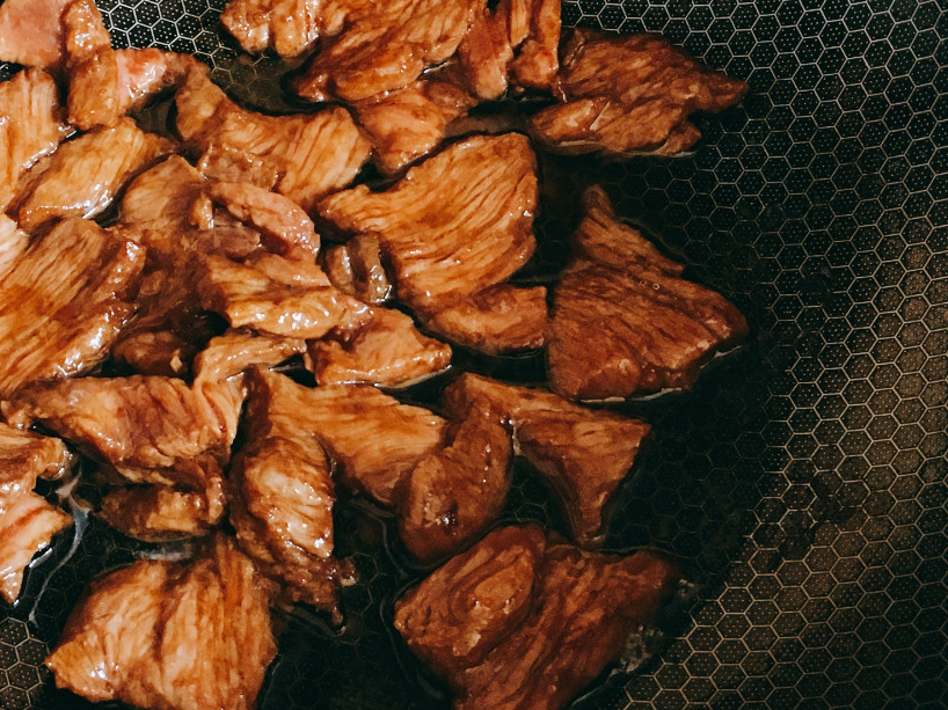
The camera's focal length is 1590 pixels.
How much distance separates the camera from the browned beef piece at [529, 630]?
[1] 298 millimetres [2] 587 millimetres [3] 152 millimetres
1
